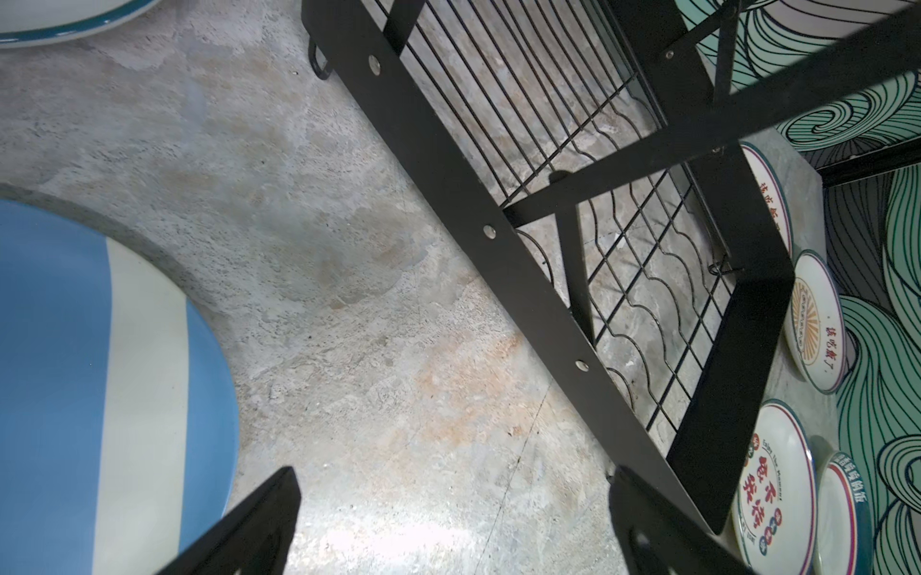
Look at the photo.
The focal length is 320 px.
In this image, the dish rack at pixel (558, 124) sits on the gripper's right.
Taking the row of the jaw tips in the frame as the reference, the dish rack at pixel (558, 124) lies above it.
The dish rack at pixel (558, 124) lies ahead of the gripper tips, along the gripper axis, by 25.6 cm.
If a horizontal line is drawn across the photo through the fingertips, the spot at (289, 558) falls below it.
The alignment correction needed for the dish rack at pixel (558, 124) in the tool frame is 9.6 cm to the right and 8.6 cm up.
